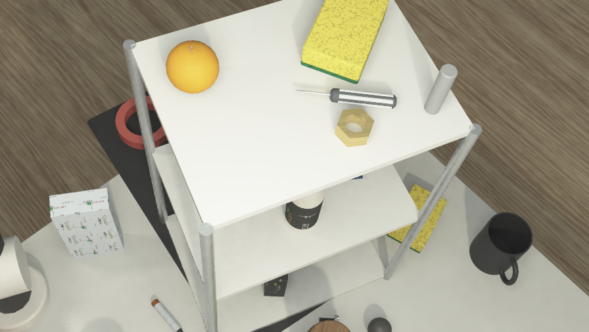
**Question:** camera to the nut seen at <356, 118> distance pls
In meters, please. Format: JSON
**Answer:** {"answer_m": 0.82}

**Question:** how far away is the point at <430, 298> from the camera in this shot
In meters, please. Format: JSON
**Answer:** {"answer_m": 1.30}

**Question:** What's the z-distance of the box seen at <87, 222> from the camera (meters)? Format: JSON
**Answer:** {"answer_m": 1.15}

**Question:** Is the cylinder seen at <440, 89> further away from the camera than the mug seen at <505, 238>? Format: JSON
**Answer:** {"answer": false}

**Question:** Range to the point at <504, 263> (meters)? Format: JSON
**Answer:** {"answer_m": 1.28}

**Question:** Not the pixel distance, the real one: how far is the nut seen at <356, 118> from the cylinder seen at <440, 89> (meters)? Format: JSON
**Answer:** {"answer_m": 0.10}

